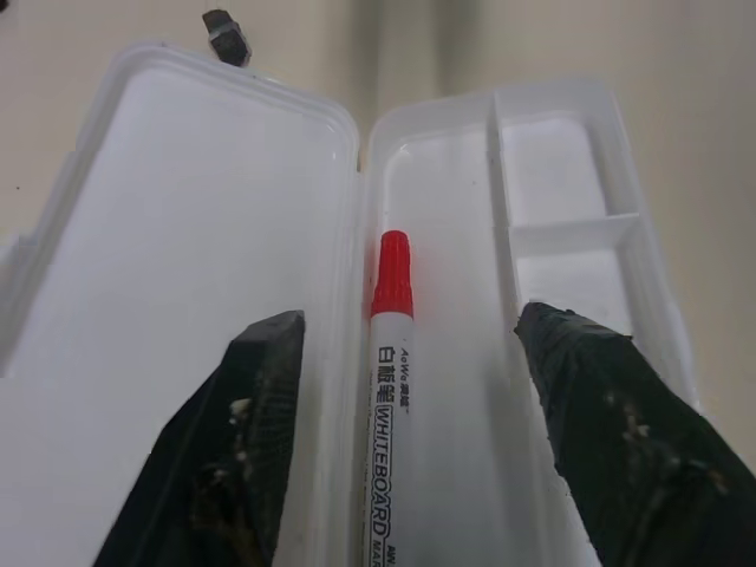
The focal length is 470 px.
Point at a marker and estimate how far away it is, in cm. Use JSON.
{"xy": [390, 475], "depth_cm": 12.4}
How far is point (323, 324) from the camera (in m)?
0.145
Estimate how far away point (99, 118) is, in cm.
14.0
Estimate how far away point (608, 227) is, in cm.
14.3
